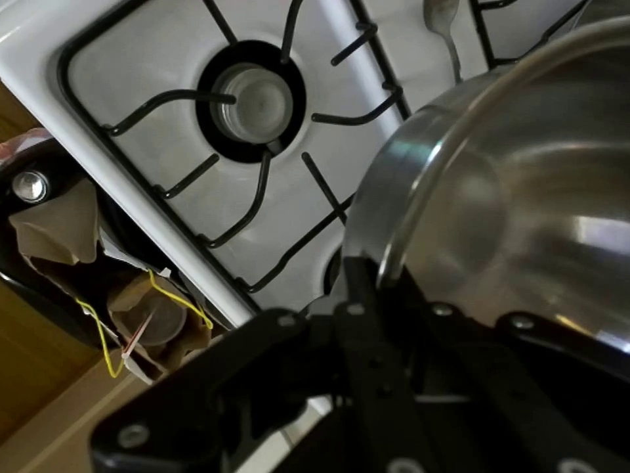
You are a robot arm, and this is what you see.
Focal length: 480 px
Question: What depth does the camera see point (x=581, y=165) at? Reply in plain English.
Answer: In camera coordinates, point (x=581, y=165) has a depth of 222 mm.

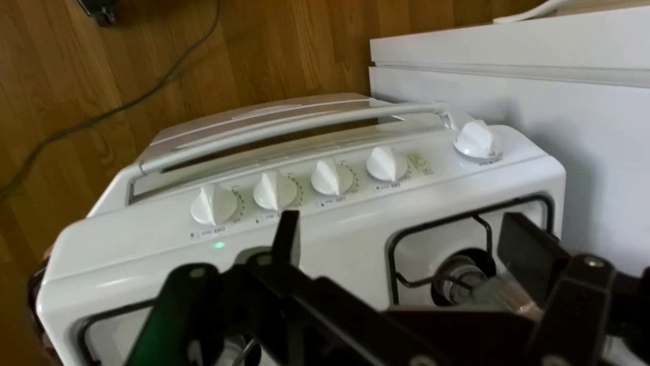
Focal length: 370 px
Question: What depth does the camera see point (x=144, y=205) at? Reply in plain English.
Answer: In camera coordinates, point (x=144, y=205) has a depth of 436 mm.

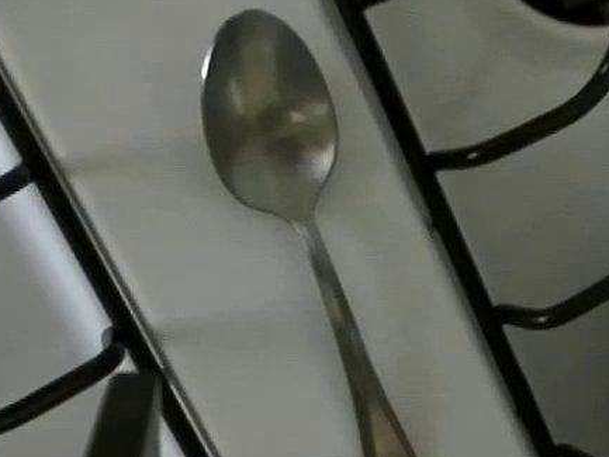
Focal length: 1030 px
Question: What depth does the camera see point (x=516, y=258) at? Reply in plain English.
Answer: In camera coordinates, point (x=516, y=258) has a depth of 375 mm.

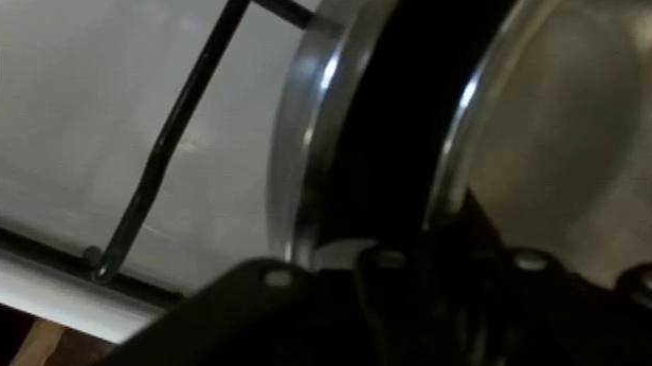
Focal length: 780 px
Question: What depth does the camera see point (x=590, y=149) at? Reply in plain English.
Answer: In camera coordinates, point (x=590, y=149) has a depth of 216 mm.

